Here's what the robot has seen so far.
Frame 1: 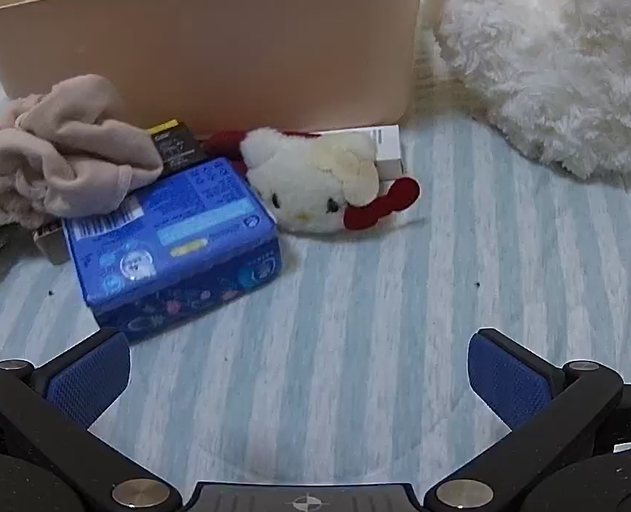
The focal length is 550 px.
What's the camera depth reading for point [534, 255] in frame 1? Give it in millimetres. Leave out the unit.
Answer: 264
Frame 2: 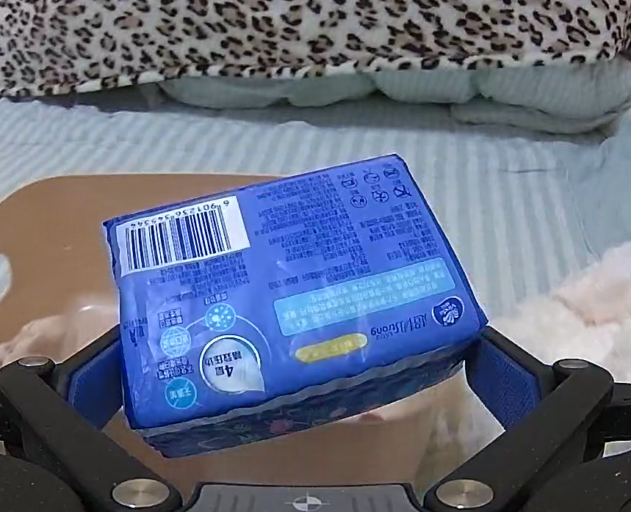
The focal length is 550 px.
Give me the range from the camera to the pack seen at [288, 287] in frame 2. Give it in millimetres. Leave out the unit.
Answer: 123
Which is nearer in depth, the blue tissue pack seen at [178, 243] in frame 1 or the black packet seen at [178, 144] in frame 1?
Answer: blue tissue pack
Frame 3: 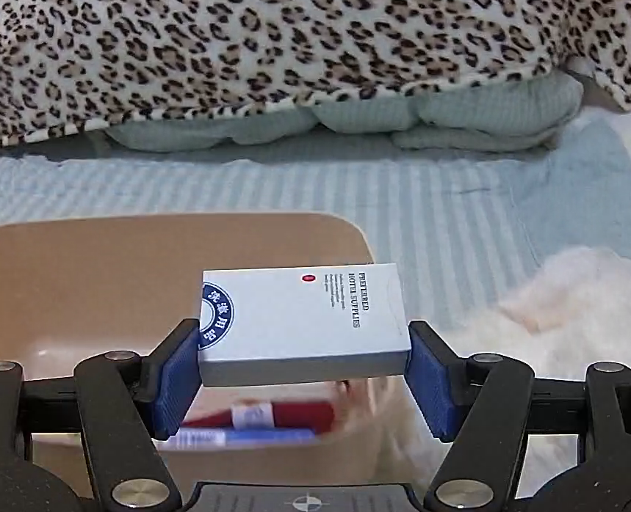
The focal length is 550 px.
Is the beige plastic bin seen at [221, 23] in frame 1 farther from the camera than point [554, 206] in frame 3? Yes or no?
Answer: no
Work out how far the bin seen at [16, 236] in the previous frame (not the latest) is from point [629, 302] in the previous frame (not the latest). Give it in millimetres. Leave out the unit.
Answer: 401
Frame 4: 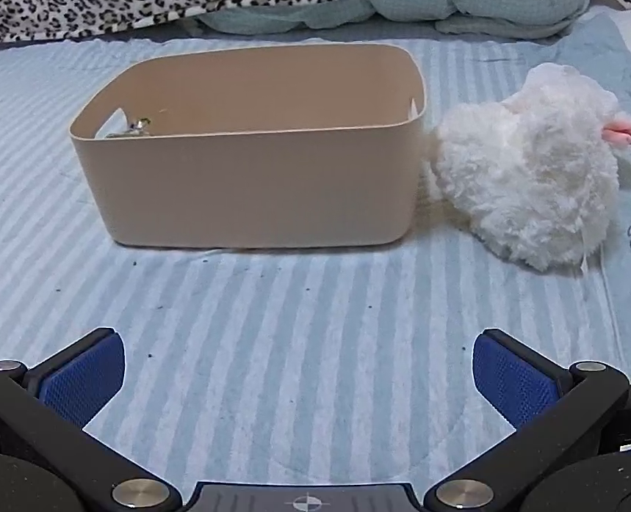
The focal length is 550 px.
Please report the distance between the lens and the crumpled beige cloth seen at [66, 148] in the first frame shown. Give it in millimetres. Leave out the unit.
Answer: 236
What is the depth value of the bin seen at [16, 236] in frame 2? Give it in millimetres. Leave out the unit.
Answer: 353
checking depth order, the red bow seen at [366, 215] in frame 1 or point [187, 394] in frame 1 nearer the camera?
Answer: point [187, 394] in frame 1
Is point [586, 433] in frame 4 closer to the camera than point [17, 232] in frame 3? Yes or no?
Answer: yes
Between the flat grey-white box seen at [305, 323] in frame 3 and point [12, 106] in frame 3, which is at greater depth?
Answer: point [12, 106] in frame 3
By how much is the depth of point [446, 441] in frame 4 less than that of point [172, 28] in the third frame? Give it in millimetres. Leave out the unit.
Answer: 306
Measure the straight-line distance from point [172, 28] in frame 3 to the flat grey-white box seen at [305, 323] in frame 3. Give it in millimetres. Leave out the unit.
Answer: 599
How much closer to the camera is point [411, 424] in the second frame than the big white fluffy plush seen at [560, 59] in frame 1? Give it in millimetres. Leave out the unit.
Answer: 56
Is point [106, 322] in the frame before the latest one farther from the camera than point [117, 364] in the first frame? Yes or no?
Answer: yes
